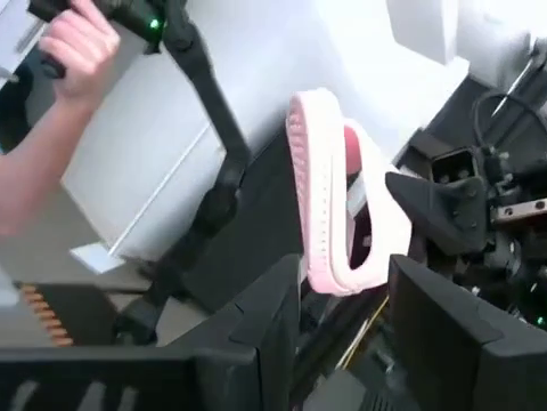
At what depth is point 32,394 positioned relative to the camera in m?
0.04

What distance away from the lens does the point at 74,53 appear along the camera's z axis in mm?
407

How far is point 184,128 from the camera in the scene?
266.0 centimetres

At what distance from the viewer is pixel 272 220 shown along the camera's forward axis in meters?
2.71

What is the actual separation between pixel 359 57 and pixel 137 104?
5.879 ft

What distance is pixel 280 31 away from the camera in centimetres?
276.9

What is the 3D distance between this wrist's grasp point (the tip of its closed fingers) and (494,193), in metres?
0.21

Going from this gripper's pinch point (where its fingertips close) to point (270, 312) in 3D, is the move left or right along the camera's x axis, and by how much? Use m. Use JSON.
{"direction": "left", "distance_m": 0.023}

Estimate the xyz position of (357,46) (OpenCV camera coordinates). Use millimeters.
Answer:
(699, -1321, 3001)

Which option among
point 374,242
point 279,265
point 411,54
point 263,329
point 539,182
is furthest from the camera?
point 411,54

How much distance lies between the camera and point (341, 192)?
183mm

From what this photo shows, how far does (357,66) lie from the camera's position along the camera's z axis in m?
3.05

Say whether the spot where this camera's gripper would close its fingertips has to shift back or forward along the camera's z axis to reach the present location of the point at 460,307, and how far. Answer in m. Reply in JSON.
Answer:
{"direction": "back", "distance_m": 0.039}

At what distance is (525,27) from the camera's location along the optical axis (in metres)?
2.44

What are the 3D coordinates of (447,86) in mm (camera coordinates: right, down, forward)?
(1549, -1063, 3130)

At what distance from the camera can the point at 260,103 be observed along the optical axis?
286.7 centimetres

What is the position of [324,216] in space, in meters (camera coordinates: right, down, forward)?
(0.026, 0.005, 0.183)

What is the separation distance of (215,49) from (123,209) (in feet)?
4.43

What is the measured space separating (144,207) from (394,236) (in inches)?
106.07

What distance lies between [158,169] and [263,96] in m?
0.95

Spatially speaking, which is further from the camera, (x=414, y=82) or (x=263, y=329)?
(x=414, y=82)

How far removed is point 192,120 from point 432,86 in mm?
2094

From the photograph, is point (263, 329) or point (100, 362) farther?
point (263, 329)

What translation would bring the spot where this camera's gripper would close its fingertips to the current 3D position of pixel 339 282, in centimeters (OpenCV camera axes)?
(1.2, 2.1, 8.2)

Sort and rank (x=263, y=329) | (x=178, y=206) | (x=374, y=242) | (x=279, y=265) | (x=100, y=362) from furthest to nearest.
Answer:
(x=178, y=206) > (x=374, y=242) > (x=279, y=265) > (x=263, y=329) > (x=100, y=362)

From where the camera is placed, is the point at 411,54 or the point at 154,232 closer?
the point at 154,232

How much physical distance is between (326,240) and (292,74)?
2903mm
